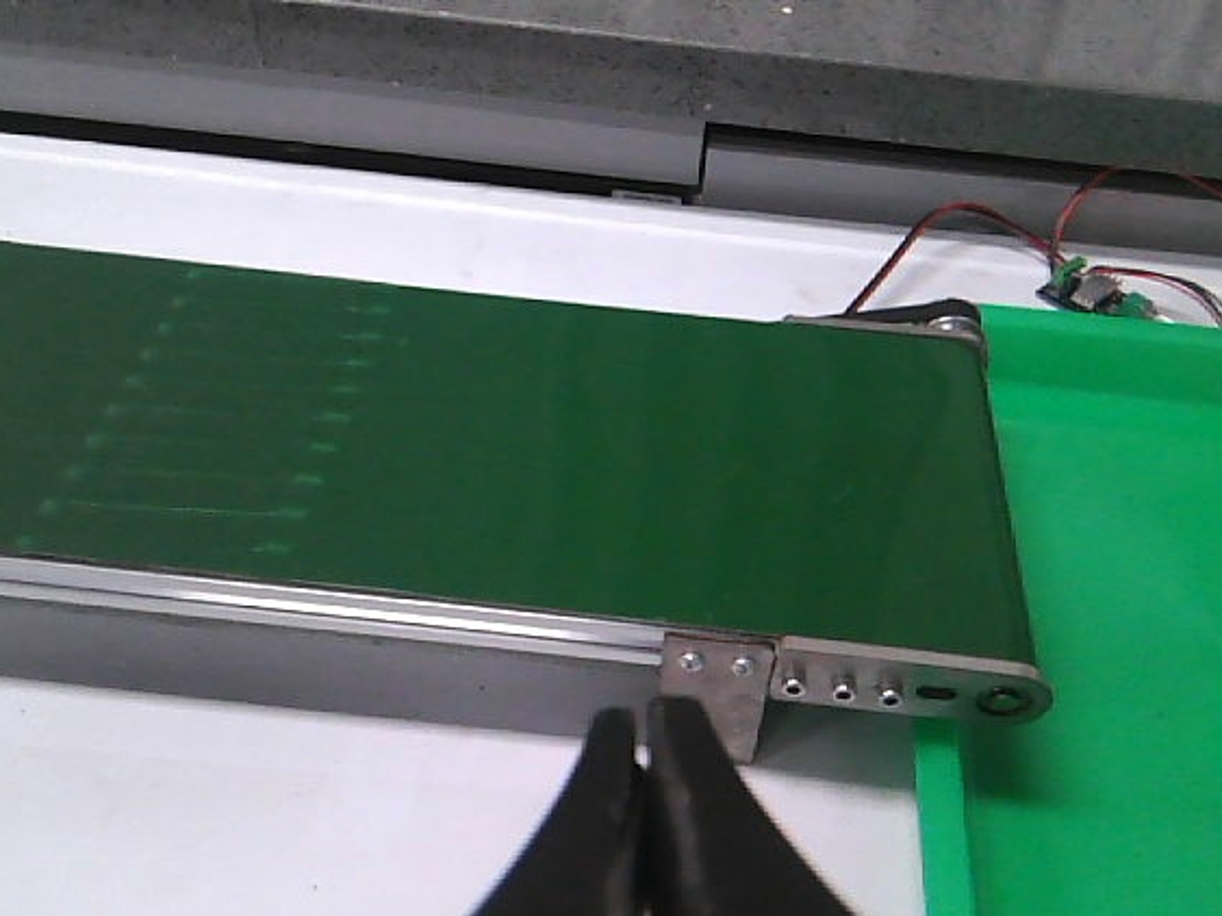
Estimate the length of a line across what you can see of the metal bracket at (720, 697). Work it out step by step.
Real size ≈ 3.2 cm
Edges: (660, 692), (764, 702)
Apparent size = √((764 − 660)² + (702 − 692)²) = 104 px
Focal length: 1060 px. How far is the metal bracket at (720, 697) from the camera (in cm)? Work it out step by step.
Depth = focal length × real size / apparent size = 1060 × 3.2 / 104 = 32.6 cm
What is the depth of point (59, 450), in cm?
34.1
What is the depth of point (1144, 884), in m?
0.328
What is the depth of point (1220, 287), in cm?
49.9
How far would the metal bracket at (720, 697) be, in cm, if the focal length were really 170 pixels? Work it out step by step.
Depth = focal length × real size / apparent size = 170 × 3.2 / 104 = 5.2 cm
